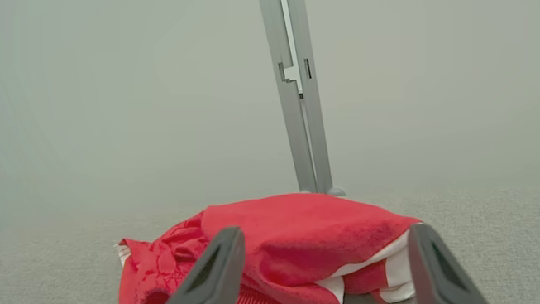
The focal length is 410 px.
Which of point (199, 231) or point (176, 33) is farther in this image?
point (176, 33)

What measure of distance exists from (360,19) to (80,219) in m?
0.556

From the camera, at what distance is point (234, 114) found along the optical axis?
860 millimetres

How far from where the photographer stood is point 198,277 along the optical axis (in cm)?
9.1

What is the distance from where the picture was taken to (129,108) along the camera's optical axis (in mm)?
924

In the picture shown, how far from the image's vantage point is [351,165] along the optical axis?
32.51 inches

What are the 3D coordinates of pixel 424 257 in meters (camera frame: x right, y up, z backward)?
(0.036, -0.024, -0.089)

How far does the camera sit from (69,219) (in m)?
0.645

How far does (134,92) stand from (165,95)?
0.071 meters

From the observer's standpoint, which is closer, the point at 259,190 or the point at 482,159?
the point at 482,159

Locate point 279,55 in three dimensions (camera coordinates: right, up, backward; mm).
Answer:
(20, 179, -796)

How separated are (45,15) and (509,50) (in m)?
0.887

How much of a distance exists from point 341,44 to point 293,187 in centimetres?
30.7

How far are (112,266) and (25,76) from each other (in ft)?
2.295

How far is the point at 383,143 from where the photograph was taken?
0.791 metres

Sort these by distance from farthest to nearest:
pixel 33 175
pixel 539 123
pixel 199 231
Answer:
pixel 33 175 > pixel 539 123 > pixel 199 231

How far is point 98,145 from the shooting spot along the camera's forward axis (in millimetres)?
980

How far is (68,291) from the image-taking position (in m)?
0.415

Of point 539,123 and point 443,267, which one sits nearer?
point 443,267

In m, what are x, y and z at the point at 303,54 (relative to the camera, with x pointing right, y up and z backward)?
(0.063, 0.178, -0.780)

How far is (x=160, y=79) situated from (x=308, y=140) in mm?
324

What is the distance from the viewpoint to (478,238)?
1.129 feet

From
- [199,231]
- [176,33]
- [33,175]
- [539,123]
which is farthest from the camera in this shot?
[33,175]
